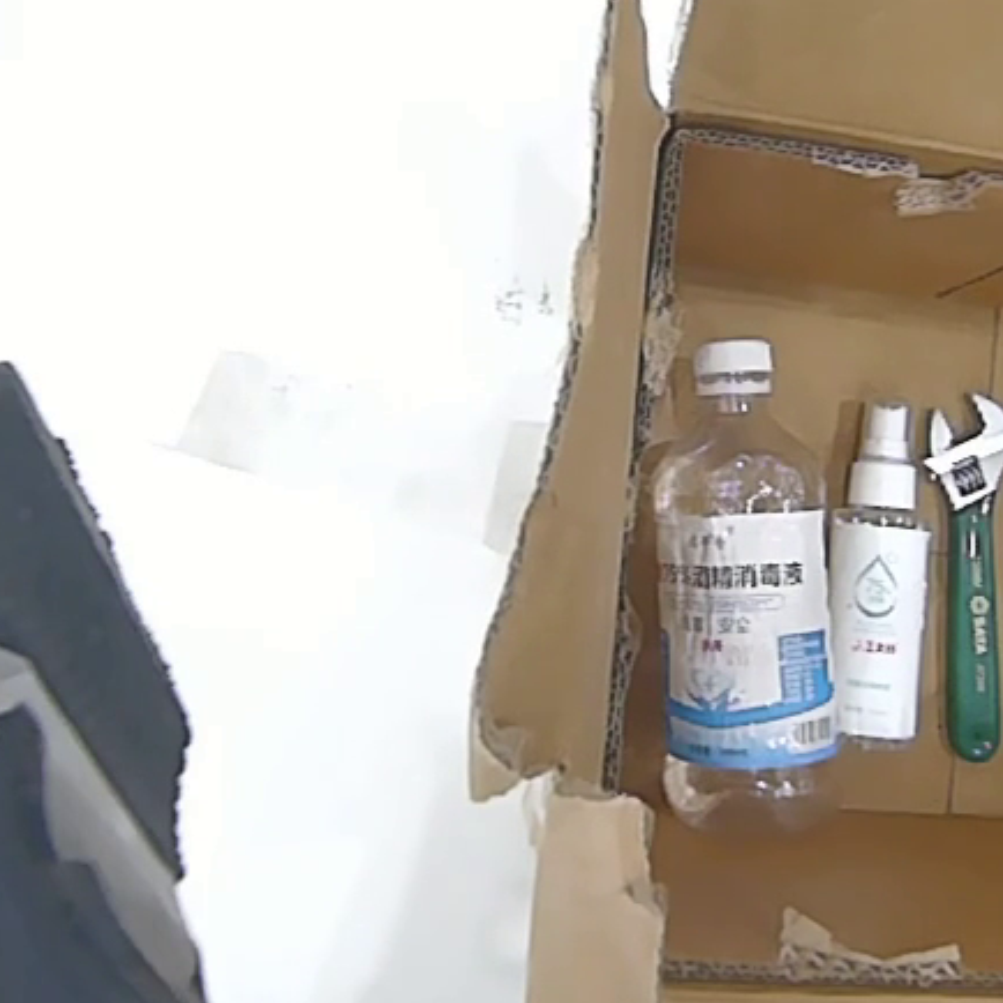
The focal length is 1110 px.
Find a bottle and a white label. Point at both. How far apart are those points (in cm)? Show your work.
Bottle: pixel (738, 498), depth ≈ 40.2 cm
White label: pixel (749, 694), depth ≈ 39.0 cm
Difference in the image plane ≈ 6.8 cm
Depth difference = 40.2 − 39.0 = 1.2 cm
Total distance = √(difference in the image plane² + depth difference²) = √(6.8² + 1.2²) = 6.9 cm
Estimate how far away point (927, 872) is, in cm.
38.5
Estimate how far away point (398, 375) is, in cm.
45.0
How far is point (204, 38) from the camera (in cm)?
44.6
